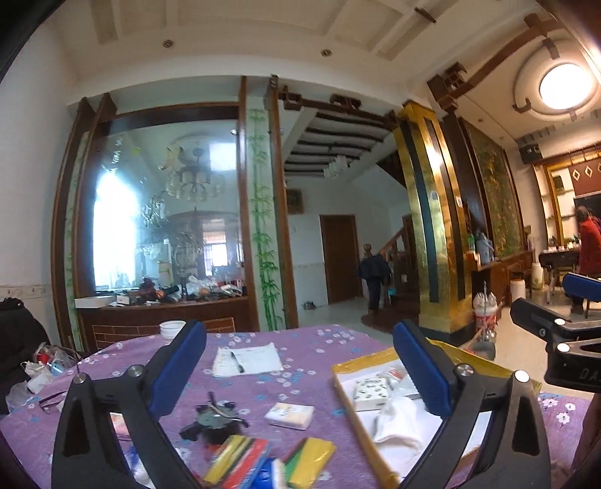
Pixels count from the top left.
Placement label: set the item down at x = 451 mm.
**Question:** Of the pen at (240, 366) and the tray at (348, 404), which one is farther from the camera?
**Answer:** The pen is further away.

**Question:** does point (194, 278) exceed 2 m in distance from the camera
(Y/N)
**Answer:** N.

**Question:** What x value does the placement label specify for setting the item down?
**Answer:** The placement label specifies an x value of 451 mm.

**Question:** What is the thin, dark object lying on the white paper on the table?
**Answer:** A pen

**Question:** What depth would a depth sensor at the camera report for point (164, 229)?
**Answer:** About 1.34 m.

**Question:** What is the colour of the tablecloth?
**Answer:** Purple with a floral pattern

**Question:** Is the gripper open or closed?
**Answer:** The gripper is open.

